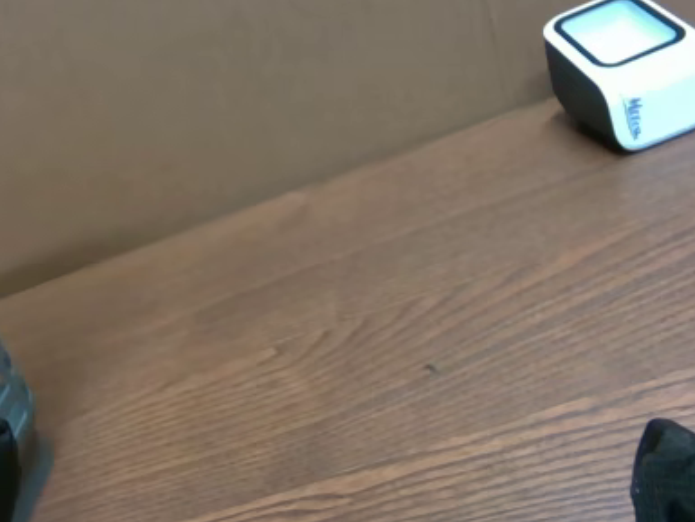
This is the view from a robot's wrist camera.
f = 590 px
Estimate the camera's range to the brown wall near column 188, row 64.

57.6 centimeters.

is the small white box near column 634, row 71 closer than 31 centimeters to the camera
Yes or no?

no

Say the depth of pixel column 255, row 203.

Around 65.7 centimeters.

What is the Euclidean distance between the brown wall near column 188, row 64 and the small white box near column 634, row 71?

Just about 40.1 centimeters.

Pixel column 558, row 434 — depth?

Its depth is about 28.4 centimeters.

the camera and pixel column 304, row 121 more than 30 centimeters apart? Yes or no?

yes

